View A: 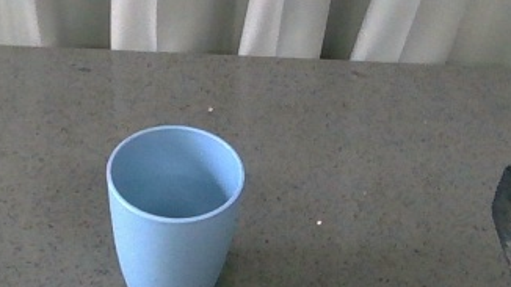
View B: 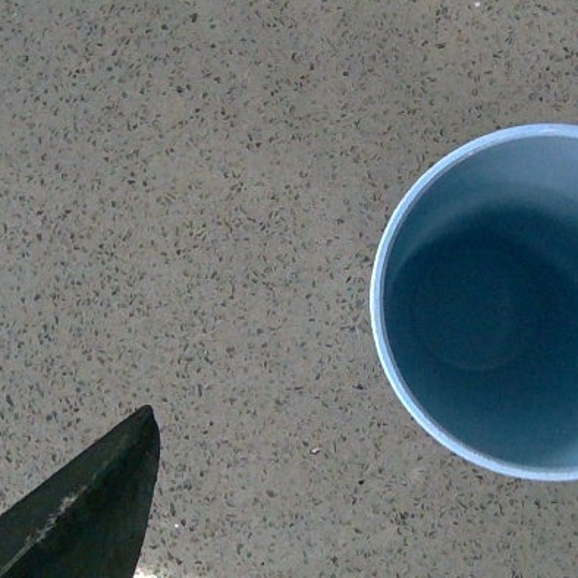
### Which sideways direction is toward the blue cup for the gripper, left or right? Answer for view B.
Right.

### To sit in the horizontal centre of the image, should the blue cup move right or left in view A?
Right.

